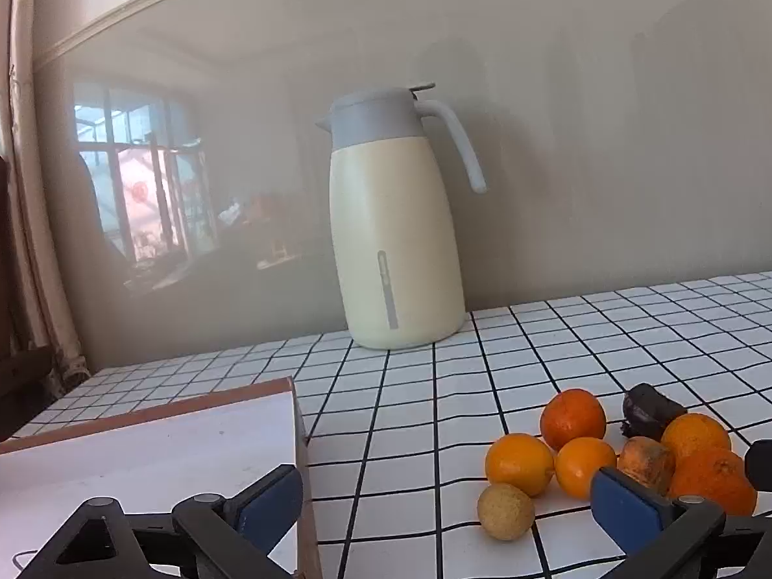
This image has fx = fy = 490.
Q: Does a 68 mm opening suffice to grasp the small tan round fruit at <503, 508> across its width? Return a boolean.
A: True
Q: Which is the far one, the cream thermos jug or the shrivelled brown fruit at <647, 461>? Reply in plain English.
A: It would be the cream thermos jug.
